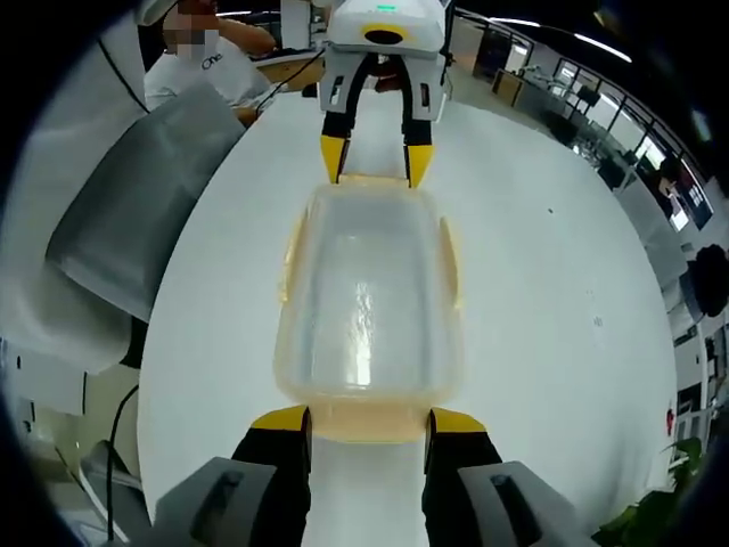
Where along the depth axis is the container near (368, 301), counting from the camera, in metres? 0.209 m.
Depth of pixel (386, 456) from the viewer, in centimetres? 16.6 cm.
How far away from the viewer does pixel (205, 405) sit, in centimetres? 16.9 cm.
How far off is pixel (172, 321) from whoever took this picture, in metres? 0.200 m.
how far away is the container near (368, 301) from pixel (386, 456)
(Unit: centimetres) 13.6 cm.
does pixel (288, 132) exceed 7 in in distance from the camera Yes.
